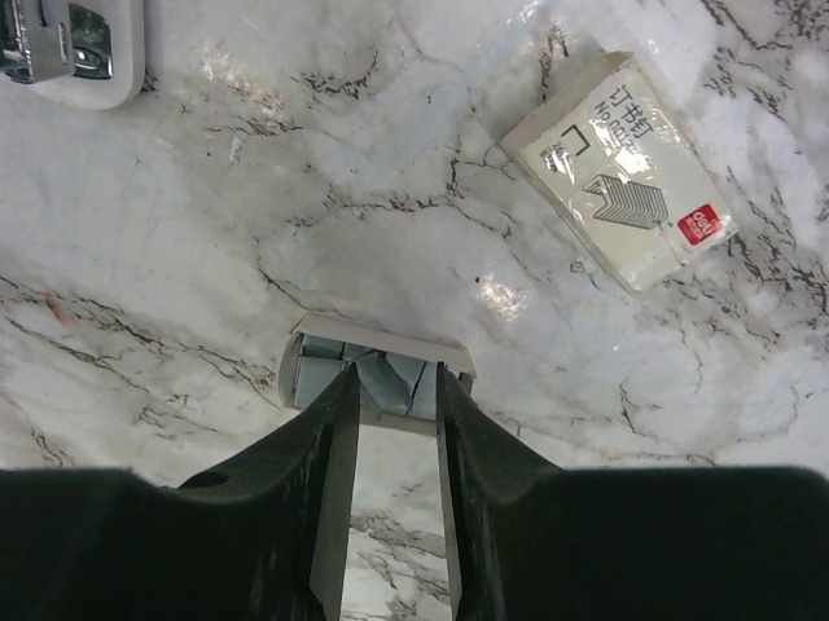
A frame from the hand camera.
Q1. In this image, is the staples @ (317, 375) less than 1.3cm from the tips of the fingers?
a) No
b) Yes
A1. a) No

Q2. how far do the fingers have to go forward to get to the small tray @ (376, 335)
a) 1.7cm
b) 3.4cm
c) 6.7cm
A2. a) 1.7cm

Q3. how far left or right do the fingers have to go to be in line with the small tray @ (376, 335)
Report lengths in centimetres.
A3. Left by 0.7cm

